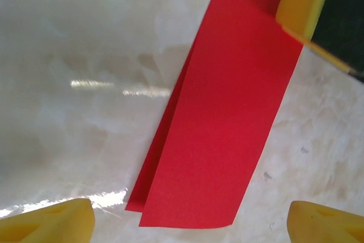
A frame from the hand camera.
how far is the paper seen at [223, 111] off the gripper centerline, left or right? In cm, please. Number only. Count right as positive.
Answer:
2.2
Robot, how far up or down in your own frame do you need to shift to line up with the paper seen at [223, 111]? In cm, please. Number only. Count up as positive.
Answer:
0.8
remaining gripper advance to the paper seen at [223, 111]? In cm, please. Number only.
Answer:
8.4
